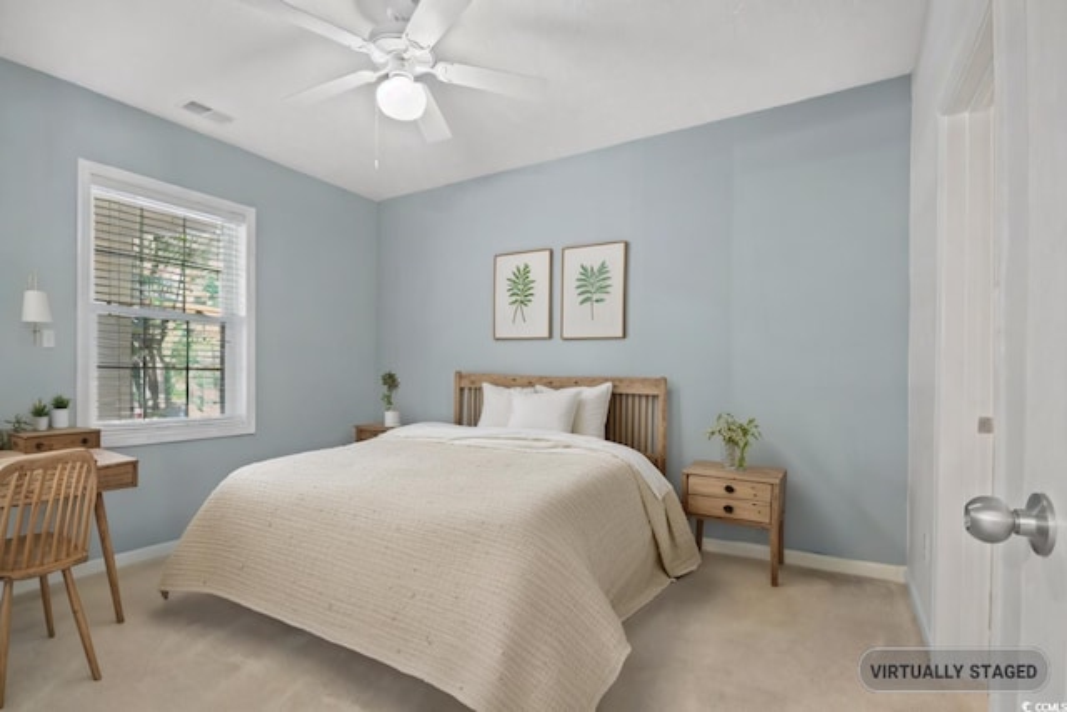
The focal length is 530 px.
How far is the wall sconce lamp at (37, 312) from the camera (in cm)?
271.1
